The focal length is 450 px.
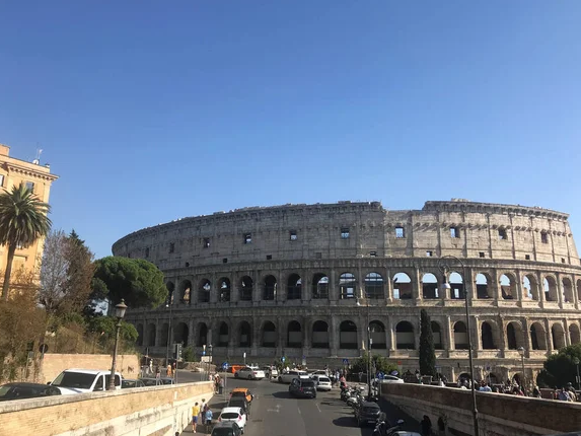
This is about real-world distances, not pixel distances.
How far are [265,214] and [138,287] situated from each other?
19.0 meters

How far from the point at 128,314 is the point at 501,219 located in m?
56.5

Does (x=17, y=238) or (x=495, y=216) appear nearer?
(x=17, y=238)

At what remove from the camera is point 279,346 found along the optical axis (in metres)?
57.1

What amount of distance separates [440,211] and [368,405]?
123 ft

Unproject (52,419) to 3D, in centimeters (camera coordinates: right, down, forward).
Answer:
(-583, 493, 1117)

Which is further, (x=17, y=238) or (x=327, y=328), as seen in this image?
(x=327, y=328)

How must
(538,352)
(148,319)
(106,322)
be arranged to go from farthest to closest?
(148,319) → (538,352) → (106,322)

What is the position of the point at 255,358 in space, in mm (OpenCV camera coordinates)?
(-4463, 17683, 57259)

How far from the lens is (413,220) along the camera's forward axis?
5879 centimetres

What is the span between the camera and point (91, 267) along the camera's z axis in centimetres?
3962

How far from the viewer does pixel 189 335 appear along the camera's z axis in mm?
62149

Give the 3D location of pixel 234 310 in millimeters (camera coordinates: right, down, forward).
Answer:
(-7353, 12248, 60002)

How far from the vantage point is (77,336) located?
118 feet

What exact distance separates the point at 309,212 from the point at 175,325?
25.2 meters

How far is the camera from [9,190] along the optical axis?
41854mm

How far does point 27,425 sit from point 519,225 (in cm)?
6124

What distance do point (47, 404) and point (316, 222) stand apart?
1980 inches

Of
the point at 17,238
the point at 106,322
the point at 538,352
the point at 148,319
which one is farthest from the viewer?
the point at 148,319

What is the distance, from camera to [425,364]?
44957 mm

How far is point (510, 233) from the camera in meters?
59.3

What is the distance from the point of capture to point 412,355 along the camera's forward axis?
54022 mm

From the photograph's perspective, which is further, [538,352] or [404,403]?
[538,352]
